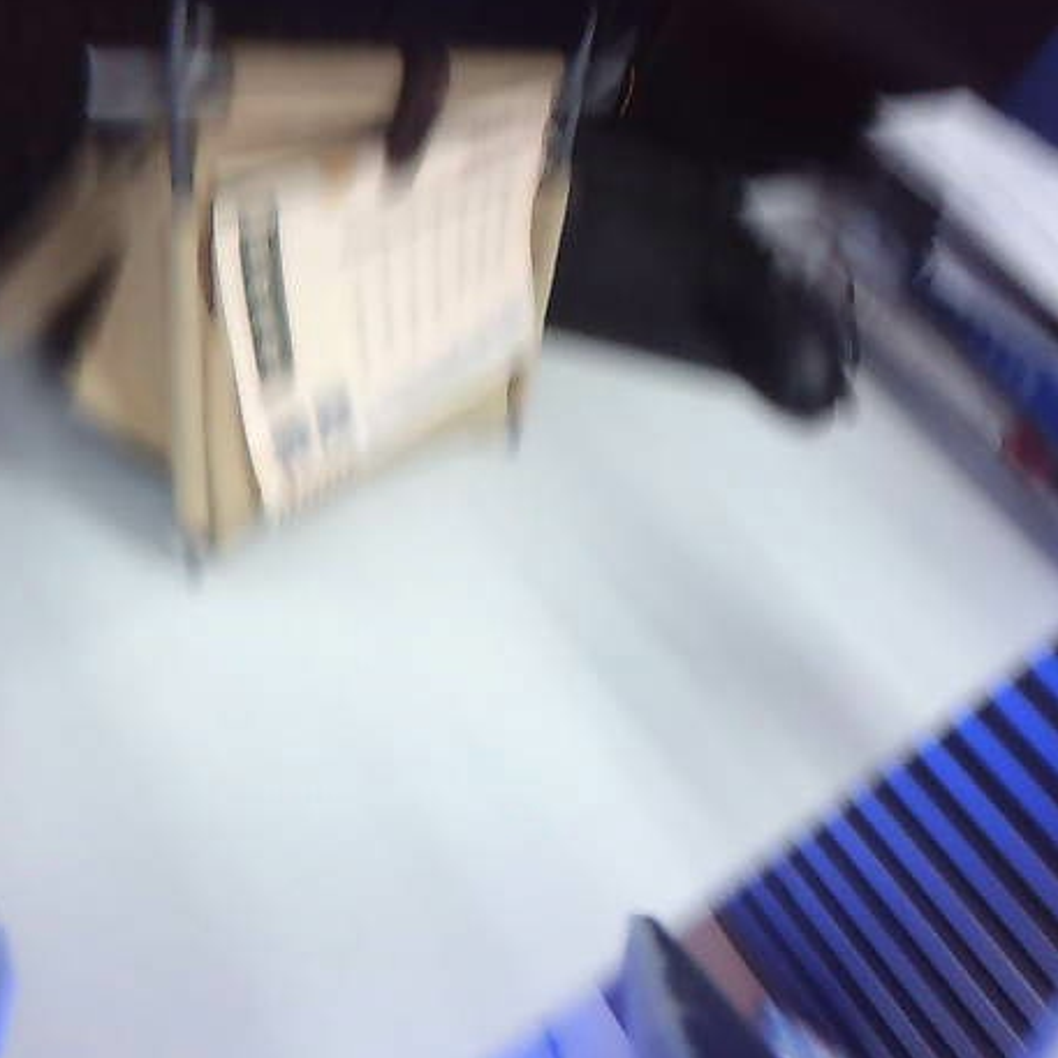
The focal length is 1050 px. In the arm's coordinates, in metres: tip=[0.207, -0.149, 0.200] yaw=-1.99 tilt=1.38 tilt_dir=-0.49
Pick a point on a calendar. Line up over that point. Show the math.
Calendar: at (116, 343)
Going straight down, the gripper lands: below the picture
Error right in the picture ≈ -0.050 m
Error up in the picture ≈ 0.228 m
Picture right, in the arm's axes = (cos(yaw), sin(yaw)) = (cos(-1.99), sin(-1.99)) = (-0.407, -0.913)
Picture up, in the arm's axes = (-sin(yaw), cos(yaw)) = (0.913, -0.407)
Move = error right · picture right + error up · picture up = -0.050 · (-0.407, -0.913) + 0.228 · (0.913, -0.407) = (0.229, -0.047) m
Target = tip + move = (0.207, -0.149) + (0.229, -0.047) = (0.436, -0.196) m
Distance to move = √(0.229² + (-0.047)²) = 0.234 m
Lined up already (within 0.02 m)? 0.234 ≥ 0.02, so no
